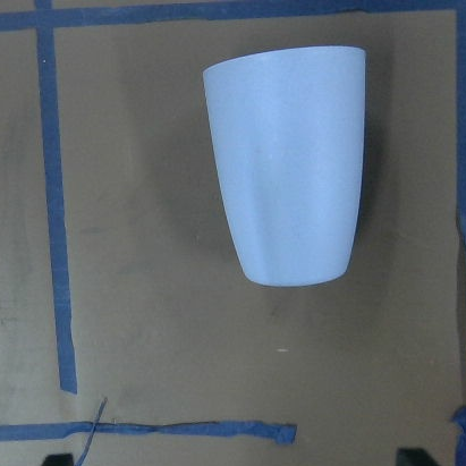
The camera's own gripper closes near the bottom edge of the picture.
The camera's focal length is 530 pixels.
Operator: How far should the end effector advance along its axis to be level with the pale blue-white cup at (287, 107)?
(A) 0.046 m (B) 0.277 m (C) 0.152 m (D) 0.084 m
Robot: D
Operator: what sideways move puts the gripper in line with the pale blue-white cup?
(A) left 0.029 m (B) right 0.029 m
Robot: B
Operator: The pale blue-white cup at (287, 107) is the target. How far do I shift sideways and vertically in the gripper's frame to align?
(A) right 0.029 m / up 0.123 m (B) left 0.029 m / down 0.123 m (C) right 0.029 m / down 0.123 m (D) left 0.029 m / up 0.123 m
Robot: A
